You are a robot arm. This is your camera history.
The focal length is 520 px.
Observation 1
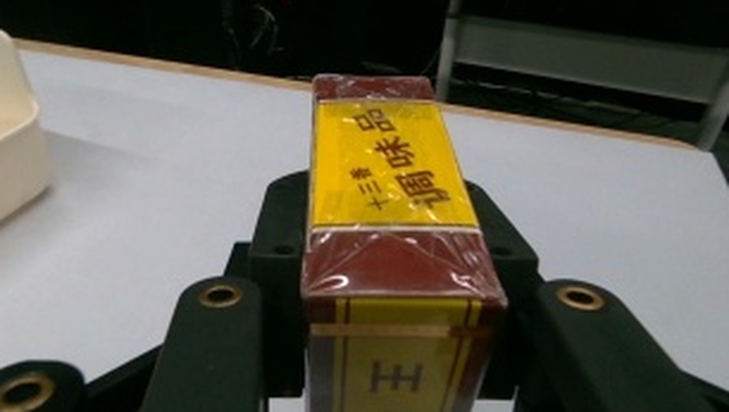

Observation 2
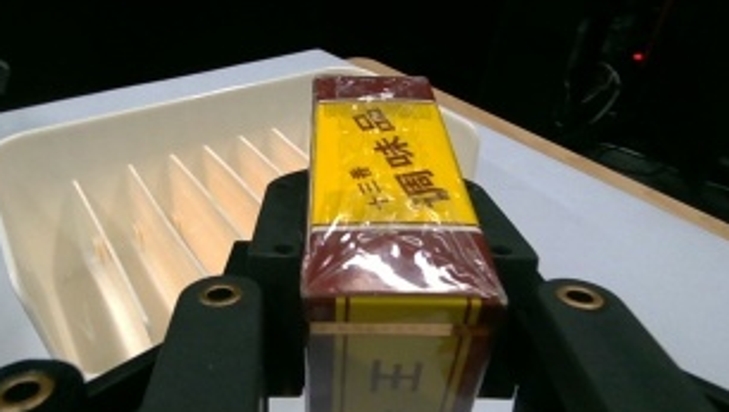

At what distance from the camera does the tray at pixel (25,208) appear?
Approx. 25.5 cm.

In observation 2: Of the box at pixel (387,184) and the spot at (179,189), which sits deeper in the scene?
The spot at (179,189).

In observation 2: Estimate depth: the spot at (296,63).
Approx. 60.1 cm.

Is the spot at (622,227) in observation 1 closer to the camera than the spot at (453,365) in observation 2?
No.

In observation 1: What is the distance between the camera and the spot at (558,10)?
Approx. 153.1 cm.

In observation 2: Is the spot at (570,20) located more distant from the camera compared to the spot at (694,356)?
Yes.

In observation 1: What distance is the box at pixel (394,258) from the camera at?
Approx. 7.6 cm.

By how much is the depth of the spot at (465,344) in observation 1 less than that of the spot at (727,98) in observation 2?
142.1 cm.

